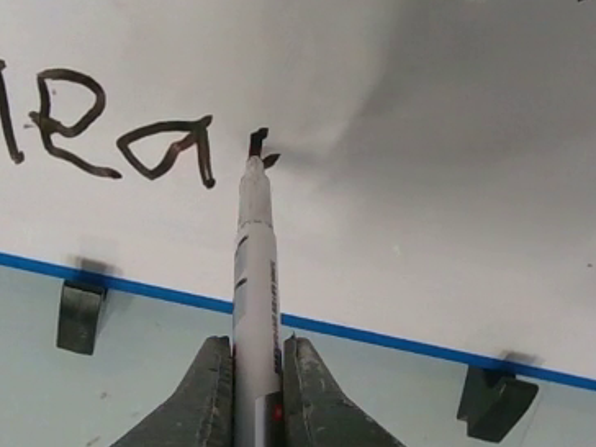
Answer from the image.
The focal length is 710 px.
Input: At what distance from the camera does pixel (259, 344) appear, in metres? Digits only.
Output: 0.14
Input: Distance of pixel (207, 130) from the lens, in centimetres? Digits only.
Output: 19
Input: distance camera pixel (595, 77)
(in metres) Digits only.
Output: 0.17
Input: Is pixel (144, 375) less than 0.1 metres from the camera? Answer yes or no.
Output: no
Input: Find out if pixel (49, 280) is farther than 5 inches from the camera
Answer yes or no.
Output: yes
